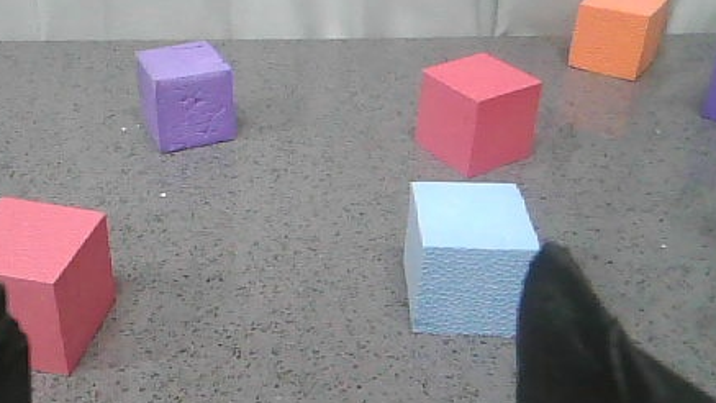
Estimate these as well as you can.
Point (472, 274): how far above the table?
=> 0.042 m
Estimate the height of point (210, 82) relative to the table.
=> 0.052 m
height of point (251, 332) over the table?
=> 0.000 m
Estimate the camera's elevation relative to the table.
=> 0.302 m
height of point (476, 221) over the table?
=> 0.059 m
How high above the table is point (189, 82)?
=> 0.055 m
